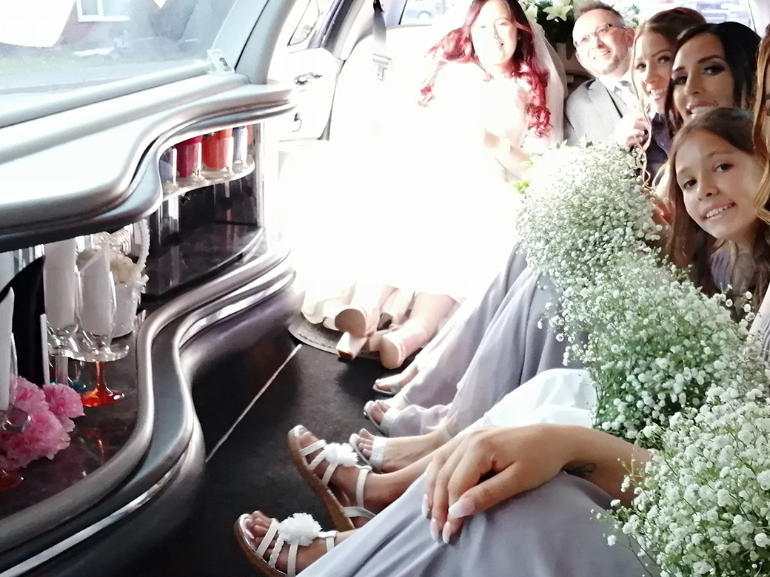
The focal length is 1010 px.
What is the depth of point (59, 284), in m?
3.027
